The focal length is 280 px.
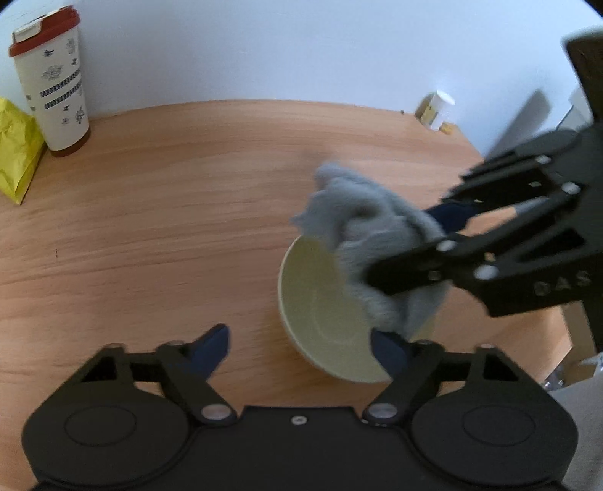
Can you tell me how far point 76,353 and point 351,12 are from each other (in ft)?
1.563

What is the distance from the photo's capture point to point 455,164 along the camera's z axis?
1.268 feet

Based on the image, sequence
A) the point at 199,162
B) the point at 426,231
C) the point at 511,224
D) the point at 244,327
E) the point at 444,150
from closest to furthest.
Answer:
the point at 511,224 < the point at 426,231 < the point at 244,327 < the point at 199,162 < the point at 444,150

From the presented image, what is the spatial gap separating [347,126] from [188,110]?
212 mm

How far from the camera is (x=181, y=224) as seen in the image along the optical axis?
24.2cm

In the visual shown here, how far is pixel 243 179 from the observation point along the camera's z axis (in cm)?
28.0

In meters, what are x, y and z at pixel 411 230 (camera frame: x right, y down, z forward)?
(0.059, -0.008, 0.148)

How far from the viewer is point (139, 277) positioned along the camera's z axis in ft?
0.686

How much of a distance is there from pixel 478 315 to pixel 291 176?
25.0 cm

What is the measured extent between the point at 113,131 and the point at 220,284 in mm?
249

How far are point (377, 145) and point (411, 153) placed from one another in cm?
5.4

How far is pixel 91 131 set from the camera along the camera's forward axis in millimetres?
275

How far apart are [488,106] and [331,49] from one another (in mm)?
415

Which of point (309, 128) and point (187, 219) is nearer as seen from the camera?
point (187, 219)

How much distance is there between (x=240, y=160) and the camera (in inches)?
11.52

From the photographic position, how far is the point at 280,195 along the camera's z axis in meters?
0.280

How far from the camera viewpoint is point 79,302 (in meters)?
0.184

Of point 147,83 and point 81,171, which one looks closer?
point 81,171

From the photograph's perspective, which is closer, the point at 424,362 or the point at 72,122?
the point at 424,362

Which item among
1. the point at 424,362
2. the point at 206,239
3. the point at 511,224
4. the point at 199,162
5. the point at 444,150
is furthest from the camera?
the point at 444,150

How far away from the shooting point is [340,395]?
19.8 cm

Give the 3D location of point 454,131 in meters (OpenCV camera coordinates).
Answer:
(0.282, -0.212, 0.448)

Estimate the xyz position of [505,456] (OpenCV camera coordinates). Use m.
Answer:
(0.041, 0.041, 0.033)
